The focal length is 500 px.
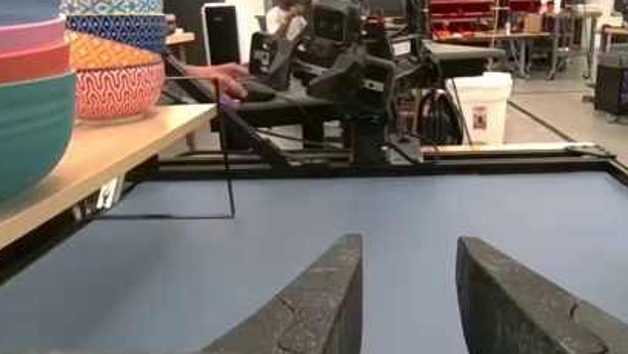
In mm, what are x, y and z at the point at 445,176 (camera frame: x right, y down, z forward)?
(207, -1, 758)

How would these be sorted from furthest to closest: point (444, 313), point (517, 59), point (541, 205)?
point (517, 59)
point (541, 205)
point (444, 313)

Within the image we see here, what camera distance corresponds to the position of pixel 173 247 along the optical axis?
0.576 meters

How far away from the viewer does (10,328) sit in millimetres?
448

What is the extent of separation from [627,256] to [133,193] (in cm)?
67.8

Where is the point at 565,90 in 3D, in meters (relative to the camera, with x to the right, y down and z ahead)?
(2.547, -0.879, 4.740)

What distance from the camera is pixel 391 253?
515 mm

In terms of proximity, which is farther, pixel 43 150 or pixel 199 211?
pixel 199 211

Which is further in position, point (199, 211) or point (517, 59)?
point (517, 59)

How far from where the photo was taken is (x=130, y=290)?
1.615 ft

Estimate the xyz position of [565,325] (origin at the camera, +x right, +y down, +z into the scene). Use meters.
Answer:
(0.033, 0.020, 0.062)

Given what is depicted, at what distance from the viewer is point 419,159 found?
791 millimetres

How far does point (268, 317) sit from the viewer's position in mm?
69

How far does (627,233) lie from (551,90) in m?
4.854

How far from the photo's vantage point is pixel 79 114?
513 millimetres

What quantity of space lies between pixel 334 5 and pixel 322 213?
10.35 inches

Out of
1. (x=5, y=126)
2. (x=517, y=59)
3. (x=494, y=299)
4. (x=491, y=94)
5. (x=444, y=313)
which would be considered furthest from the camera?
(x=517, y=59)

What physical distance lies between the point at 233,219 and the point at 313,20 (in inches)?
10.65

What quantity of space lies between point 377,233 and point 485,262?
48.9 centimetres

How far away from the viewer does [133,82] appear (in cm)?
51.6

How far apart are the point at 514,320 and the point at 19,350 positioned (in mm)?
452

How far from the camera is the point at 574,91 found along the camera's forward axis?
182.44 inches
